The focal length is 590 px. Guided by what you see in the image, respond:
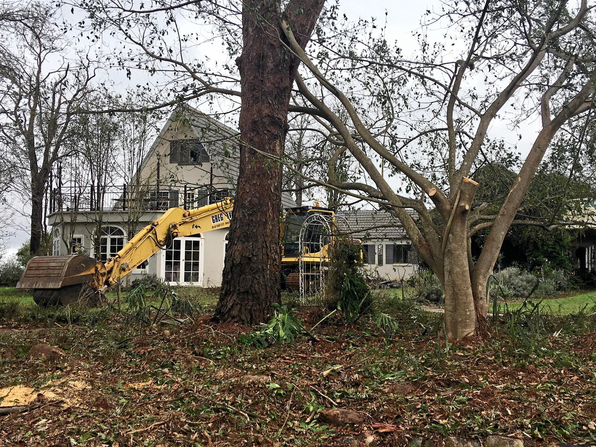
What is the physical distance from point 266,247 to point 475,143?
285 centimetres

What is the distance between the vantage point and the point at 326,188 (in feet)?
22.7

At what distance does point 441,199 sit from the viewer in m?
6.29

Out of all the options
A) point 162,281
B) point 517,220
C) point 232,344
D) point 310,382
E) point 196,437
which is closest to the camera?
point 196,437

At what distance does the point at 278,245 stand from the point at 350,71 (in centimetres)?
242

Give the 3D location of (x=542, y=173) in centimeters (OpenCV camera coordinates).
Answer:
(324, -66, 769)

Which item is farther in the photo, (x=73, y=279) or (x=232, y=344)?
(x=73, y=279)

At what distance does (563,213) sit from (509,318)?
1802 mm

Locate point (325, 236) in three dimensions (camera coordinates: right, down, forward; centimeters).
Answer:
(46, 22, 975)

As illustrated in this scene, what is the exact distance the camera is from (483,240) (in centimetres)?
1781

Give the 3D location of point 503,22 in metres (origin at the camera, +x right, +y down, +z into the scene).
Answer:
(2.37, -2.32, 6.73)

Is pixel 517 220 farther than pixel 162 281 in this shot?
No

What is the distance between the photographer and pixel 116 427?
3790 mm

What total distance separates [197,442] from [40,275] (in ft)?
31.3

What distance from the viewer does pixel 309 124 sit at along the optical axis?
19243mm

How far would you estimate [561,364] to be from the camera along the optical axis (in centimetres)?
520

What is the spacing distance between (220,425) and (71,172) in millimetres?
15795

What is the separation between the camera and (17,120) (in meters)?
16.7

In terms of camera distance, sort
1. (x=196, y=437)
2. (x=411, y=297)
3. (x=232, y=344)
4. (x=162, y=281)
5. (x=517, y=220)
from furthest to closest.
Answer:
1. (x=162, y=281)
2. (x=411, y=297)
3. (x=517, y=220)
4. (x=232, y=344)
5. (x=196, y=437)

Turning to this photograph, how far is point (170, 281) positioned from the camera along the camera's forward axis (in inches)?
779

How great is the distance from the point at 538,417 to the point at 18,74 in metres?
17.6

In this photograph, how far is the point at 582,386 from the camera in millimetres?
4601
